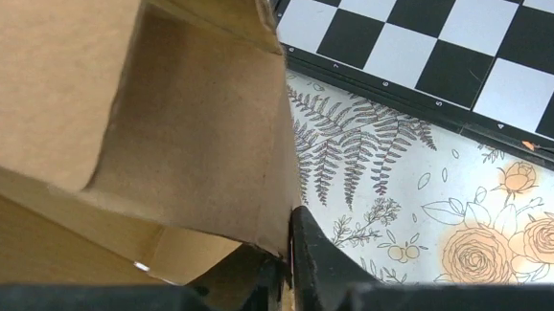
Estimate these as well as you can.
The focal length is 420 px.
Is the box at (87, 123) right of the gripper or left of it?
left
